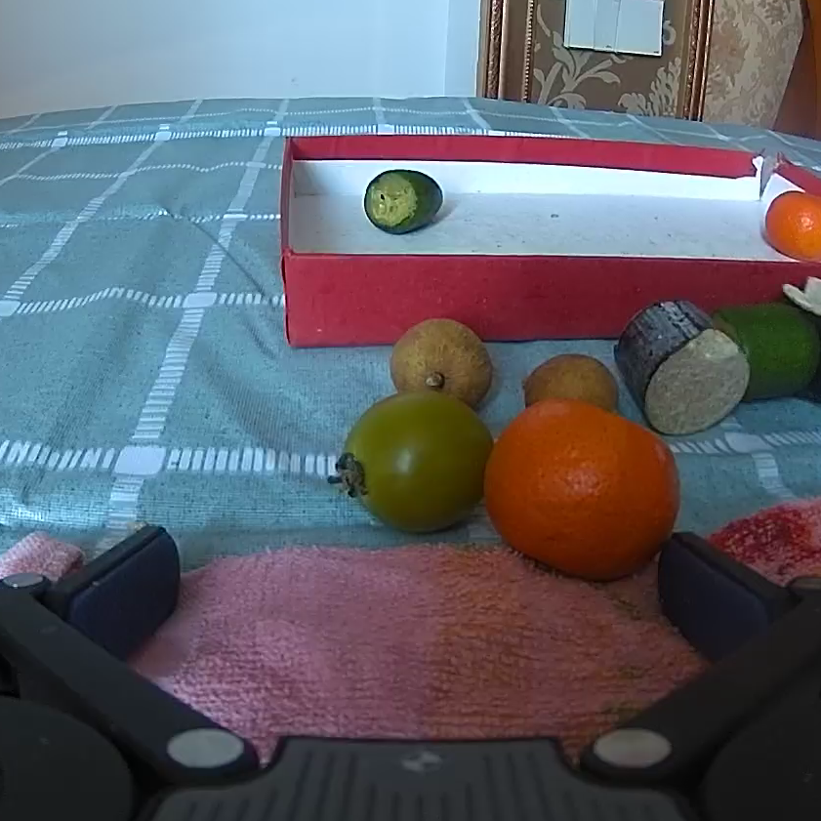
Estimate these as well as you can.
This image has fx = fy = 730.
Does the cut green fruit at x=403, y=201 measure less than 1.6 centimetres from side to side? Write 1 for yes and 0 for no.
0

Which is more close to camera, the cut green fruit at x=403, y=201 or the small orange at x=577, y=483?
small orange

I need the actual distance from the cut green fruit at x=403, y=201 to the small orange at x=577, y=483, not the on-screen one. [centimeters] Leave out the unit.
22.1

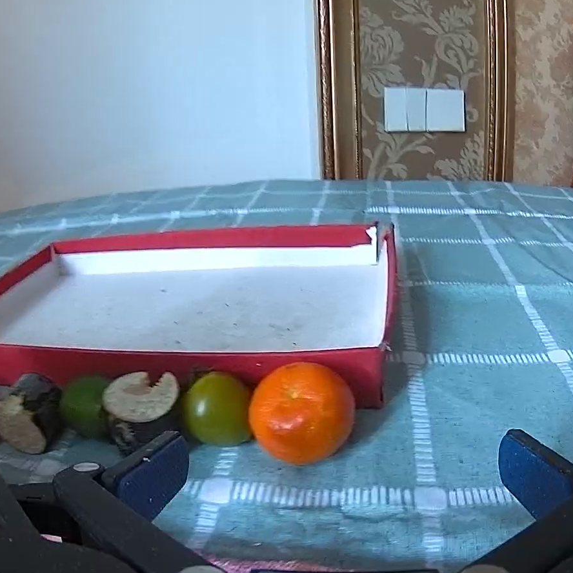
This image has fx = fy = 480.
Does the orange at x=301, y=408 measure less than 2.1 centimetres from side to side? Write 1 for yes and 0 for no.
0

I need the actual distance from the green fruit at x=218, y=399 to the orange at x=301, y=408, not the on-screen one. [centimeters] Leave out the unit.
4.0

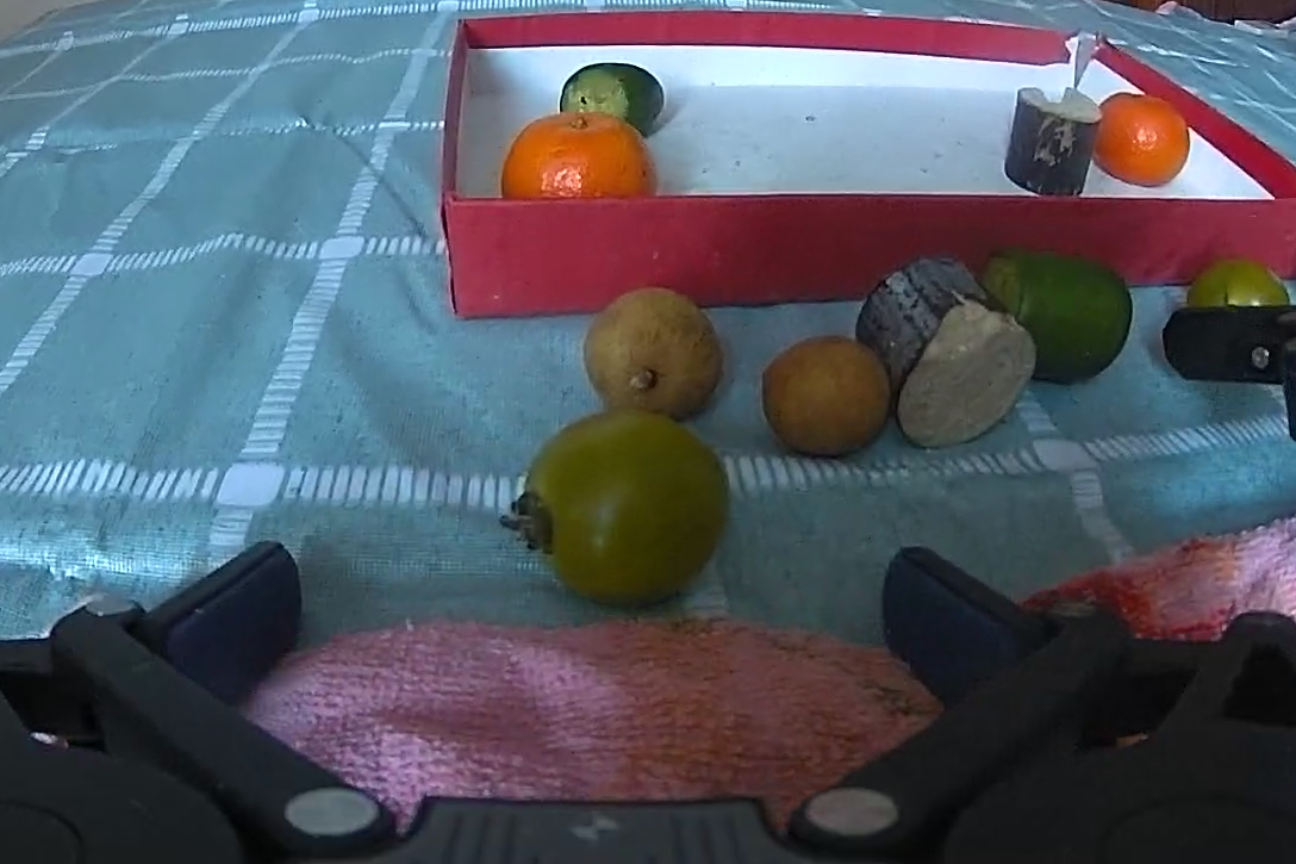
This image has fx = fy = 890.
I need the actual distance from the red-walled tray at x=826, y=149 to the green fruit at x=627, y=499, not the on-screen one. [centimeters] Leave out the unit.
22.3

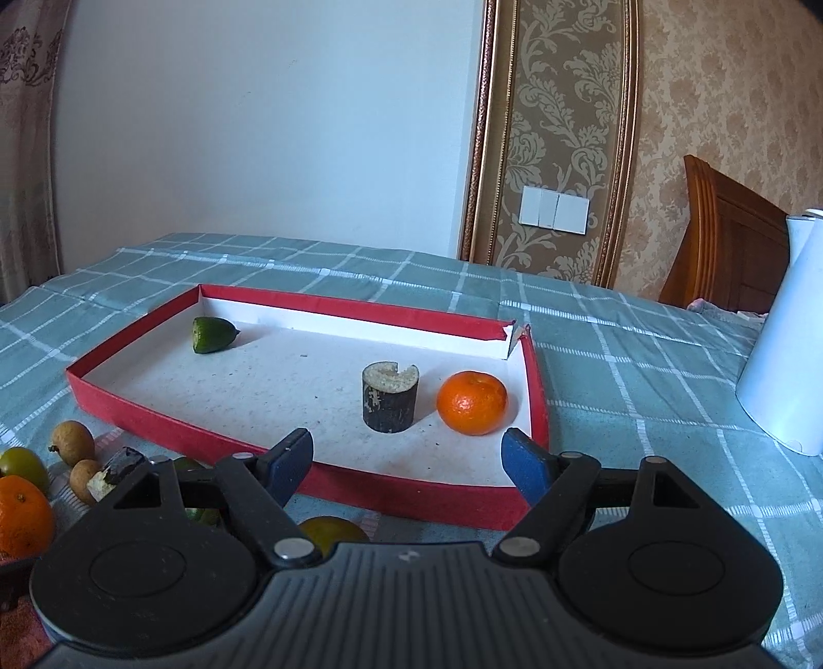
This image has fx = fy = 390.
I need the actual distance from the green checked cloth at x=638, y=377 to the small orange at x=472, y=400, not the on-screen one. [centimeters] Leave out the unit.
21.3

